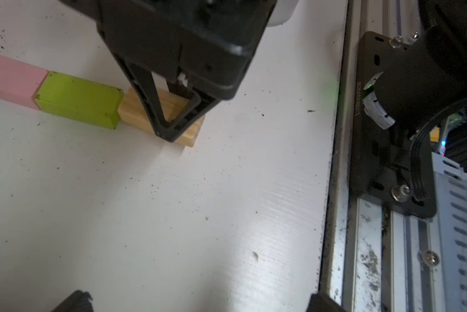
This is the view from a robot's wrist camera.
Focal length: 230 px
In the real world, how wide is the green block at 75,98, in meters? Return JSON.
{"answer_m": 0.032}
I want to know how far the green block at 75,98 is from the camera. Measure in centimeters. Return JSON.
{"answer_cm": 17.7}
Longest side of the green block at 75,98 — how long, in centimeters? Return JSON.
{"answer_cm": 6.2}
